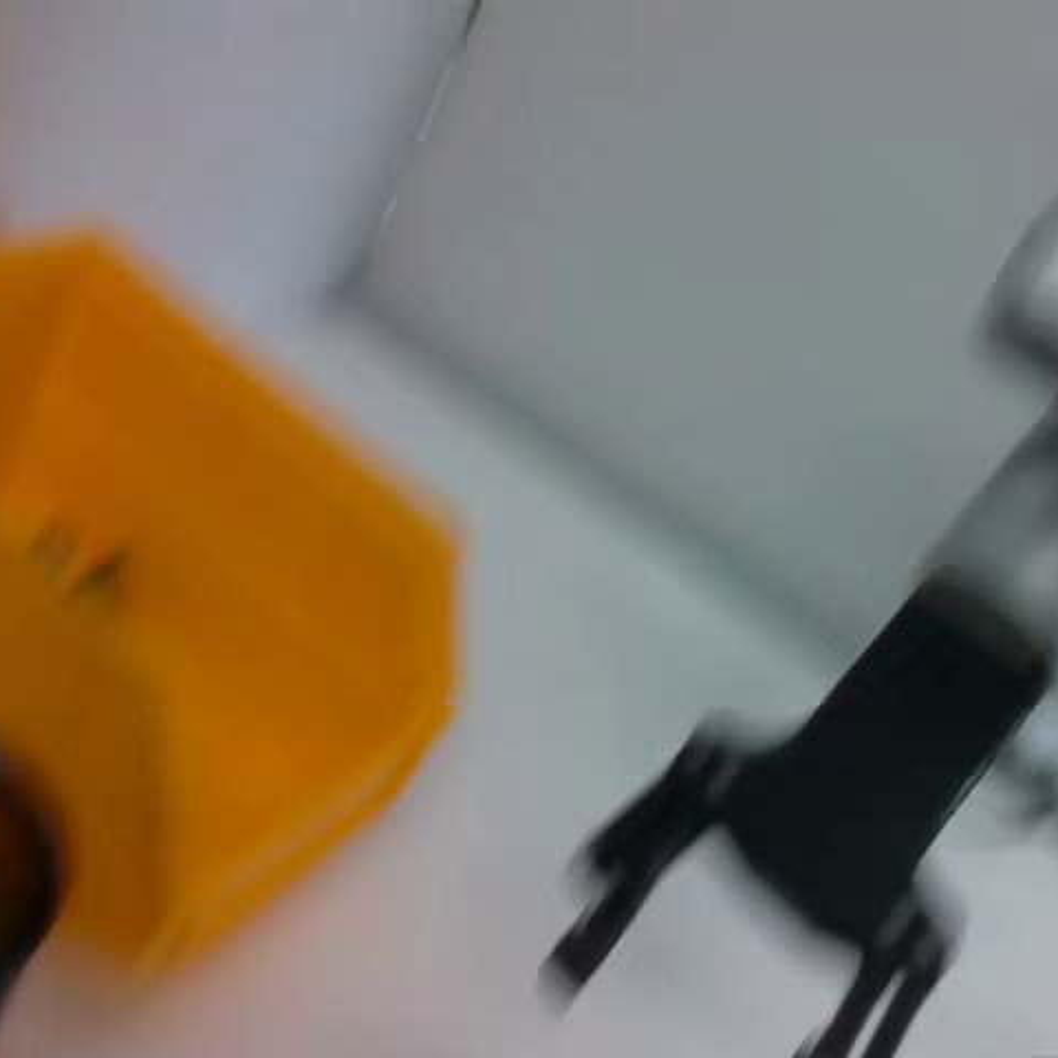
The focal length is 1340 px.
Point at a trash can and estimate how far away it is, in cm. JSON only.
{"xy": [173, 598], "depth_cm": 51.7}
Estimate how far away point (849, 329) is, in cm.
75.4
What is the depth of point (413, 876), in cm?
47.9
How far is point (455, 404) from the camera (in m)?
0.730
